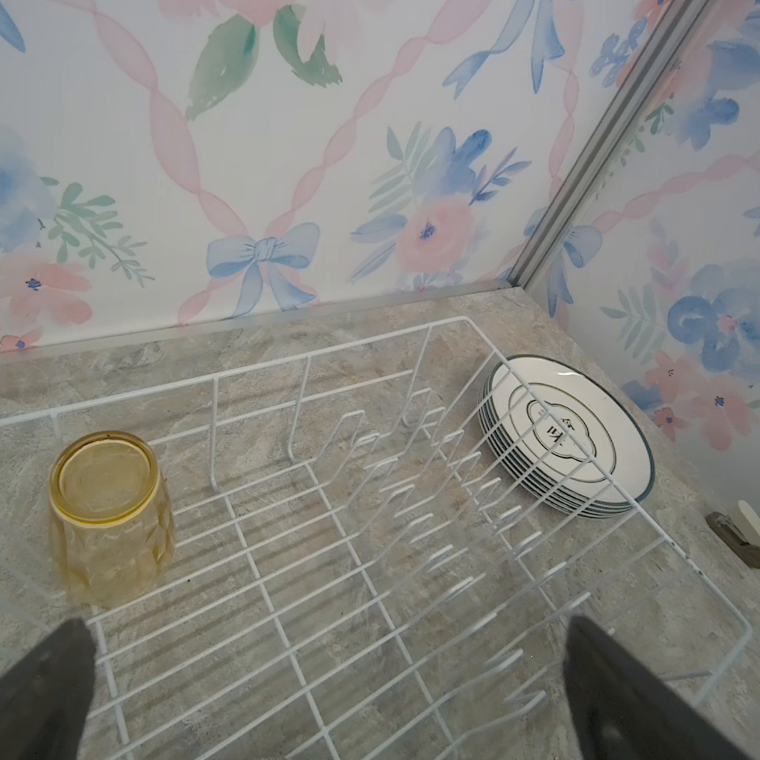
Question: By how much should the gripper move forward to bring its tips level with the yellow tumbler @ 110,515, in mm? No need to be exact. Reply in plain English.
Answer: It's 156 millimeters.

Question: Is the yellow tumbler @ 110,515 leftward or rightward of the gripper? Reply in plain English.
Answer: The yellow tumbler @ 110,515? left.

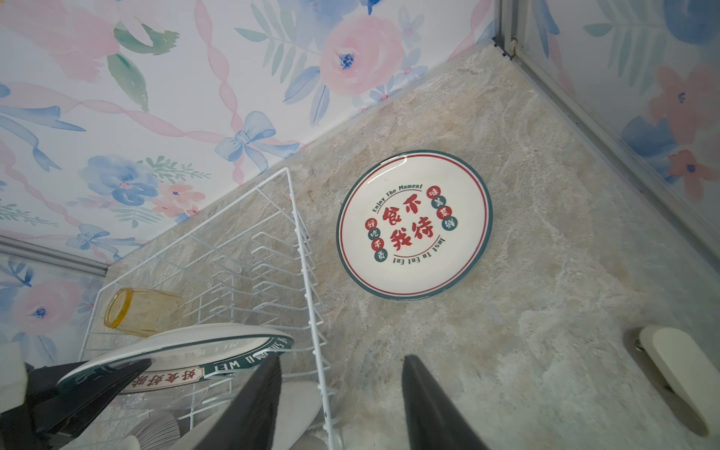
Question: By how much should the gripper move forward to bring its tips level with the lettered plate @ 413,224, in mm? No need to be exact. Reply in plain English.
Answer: It's 237 millimeters.

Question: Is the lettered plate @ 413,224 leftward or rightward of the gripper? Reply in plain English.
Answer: The lettered plate @ 413,224? right.

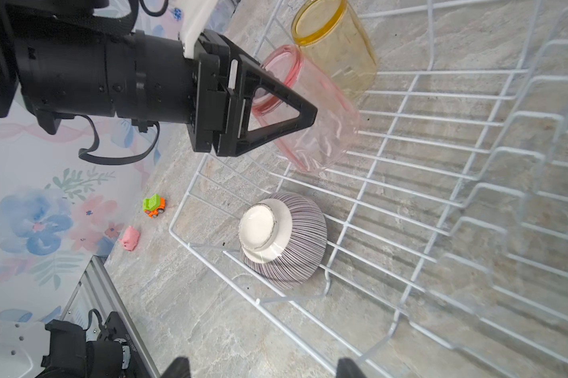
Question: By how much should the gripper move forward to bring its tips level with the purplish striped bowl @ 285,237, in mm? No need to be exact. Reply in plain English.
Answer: It's 179 millimeters.

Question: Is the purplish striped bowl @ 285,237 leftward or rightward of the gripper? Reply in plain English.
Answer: The purplish striped bowl @ 285,237? right.

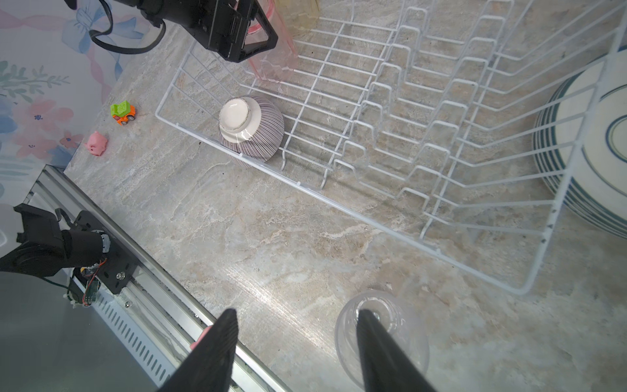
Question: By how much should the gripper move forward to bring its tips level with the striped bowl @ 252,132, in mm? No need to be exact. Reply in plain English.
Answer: It's 261 millimeters.

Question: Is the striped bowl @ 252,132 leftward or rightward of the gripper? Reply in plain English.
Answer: The striped bowl @ 252,132? left.

